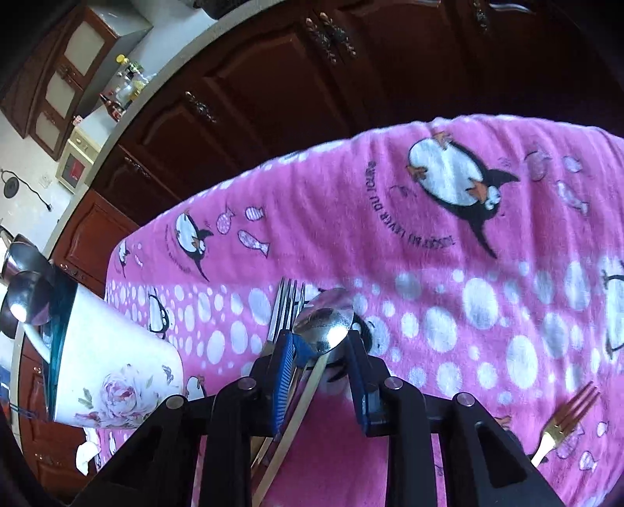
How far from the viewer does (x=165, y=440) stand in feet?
0.158

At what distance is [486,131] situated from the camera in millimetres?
78

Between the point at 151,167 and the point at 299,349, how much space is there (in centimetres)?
97.3

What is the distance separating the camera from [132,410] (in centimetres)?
11.7

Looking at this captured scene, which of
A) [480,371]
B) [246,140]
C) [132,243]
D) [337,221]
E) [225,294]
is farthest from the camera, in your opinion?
[246,140]

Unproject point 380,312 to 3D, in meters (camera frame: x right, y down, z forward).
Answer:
(0.034, 0.018, 0.120)

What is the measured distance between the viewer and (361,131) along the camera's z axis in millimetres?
612

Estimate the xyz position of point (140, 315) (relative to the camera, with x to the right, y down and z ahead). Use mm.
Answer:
(-208, 46, 232)

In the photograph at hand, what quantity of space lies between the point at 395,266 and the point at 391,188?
38mm

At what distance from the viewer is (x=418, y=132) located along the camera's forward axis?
9.5cm

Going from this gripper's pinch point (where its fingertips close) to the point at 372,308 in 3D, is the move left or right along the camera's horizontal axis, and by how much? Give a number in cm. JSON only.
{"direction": "right", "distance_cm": 2.9}

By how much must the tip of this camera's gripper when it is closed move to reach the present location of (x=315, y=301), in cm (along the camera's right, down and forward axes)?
(-0.1, -2.3, 0.4)

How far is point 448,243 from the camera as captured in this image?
99 millimetres

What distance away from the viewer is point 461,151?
8.5 centimetres

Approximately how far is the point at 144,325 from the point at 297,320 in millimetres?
213

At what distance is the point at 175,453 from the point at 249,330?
111 millimetres

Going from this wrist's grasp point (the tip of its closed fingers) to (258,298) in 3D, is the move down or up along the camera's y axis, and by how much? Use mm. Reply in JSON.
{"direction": "up", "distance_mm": 23}

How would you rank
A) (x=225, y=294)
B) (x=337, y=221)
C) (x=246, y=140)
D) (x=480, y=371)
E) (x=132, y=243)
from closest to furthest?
(x=480, y=371) < (x=337, y=221) < (x=225, y=294) < (x=132, y=243) < (x=246, y=140)

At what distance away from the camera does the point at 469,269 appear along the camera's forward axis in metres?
0.097

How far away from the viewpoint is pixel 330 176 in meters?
0.117

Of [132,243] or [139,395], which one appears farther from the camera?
[132,243]

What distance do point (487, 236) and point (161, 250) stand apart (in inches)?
10.15

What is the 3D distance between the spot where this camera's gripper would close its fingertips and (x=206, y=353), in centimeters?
9.3

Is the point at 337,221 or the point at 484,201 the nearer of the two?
the point at 484,201

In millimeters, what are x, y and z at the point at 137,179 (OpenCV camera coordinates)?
(-743, -409, 743)

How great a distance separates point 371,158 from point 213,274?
0.138m

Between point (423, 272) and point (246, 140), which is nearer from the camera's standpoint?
point (423, 272)
